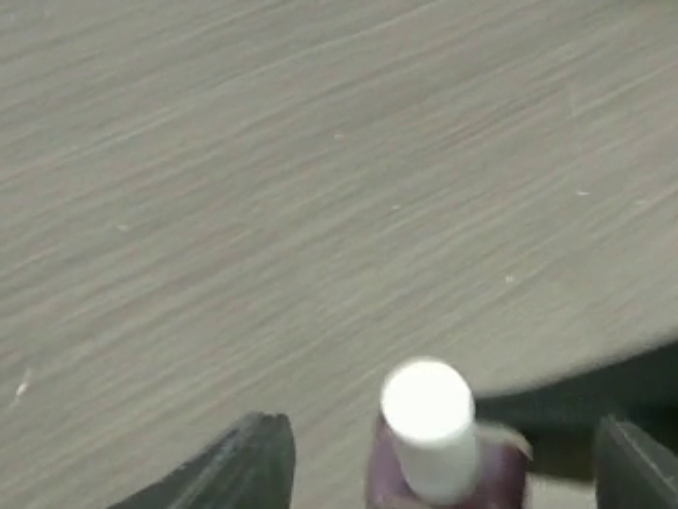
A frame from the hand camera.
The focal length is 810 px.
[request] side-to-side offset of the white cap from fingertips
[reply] It comes to 0.1 inches to the left.
